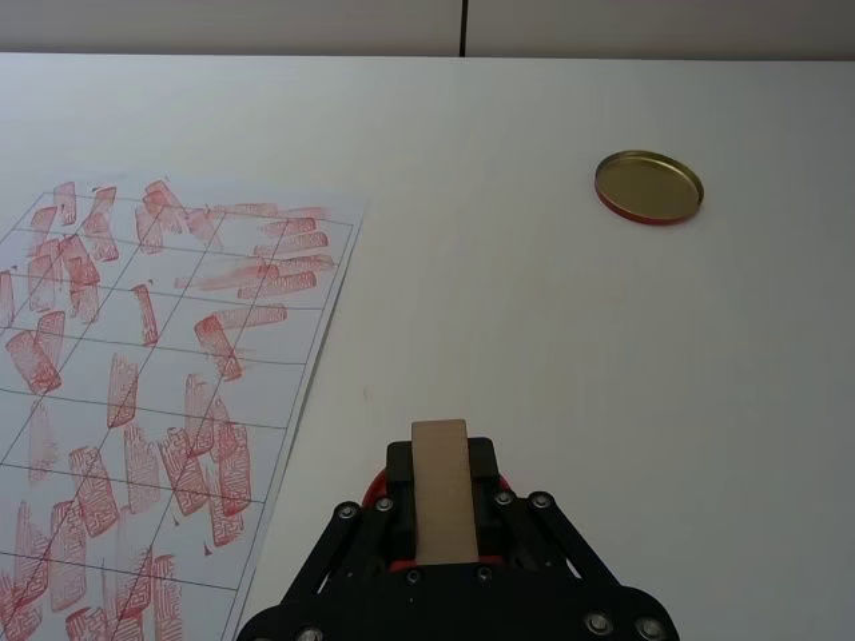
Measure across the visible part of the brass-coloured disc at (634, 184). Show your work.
Real size: about 6.3 cm
Edges: (597, 175), (701, 201)
Size in pixels = sqrt((701 - 597)^2 + (201 - 175)^2) = 107 px
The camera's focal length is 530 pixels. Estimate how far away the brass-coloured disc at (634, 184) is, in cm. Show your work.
Depth = focal length * real size / size in pixels = 530 * 6.3 / 107 = 31.2 cm
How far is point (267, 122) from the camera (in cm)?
36.4
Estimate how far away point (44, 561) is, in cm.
19.8
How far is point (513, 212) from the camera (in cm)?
31.1
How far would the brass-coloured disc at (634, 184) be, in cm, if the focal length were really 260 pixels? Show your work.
Depth = focal length * real size / size in pixels = 260 * 6.3 / 107 = 15.3 cm
